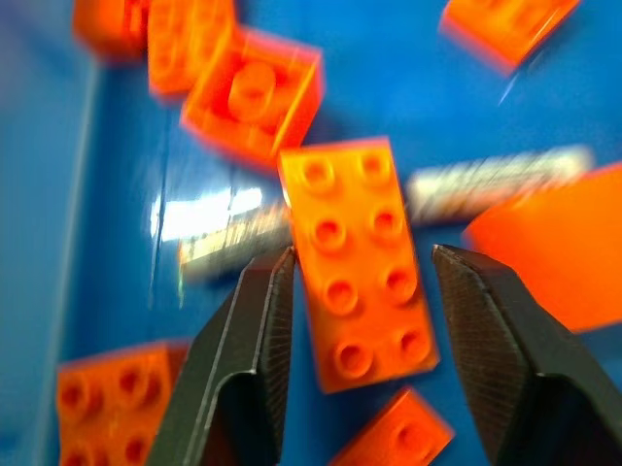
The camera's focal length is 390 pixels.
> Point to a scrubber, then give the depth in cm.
There isn't a scrubber in this view.
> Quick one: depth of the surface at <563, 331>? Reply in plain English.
From the lens, the surface at <563, 331> is about 6.3 cm away.
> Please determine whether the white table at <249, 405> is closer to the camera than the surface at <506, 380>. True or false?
This image doesn't seem to have a white table in it.
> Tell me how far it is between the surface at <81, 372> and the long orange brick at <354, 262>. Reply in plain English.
The distance from the surface at <81, 372> to the long orange brick at <354, 262> is 7.4 cm.
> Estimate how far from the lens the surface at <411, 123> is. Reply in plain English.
The scene depth at the surface at <411, 123> is 13.4 cm.
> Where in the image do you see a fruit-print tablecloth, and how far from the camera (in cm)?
I can't tell, because I don't see any fruit-print tablecloth.
